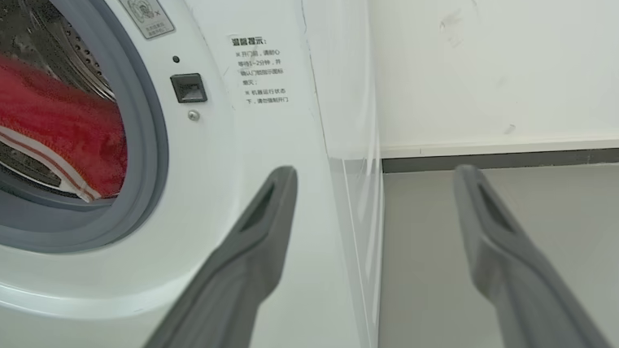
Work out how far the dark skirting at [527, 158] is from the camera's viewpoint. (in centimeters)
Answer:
90.3 cm, roughly.
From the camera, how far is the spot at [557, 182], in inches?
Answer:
About 33.8 in.
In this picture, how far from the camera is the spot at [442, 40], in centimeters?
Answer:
It's 80.8 cm away.
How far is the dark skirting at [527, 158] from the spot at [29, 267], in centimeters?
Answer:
I'd say 94.2 cm.
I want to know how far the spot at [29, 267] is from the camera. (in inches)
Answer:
19.1 in.
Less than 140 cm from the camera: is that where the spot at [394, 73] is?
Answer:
Yes
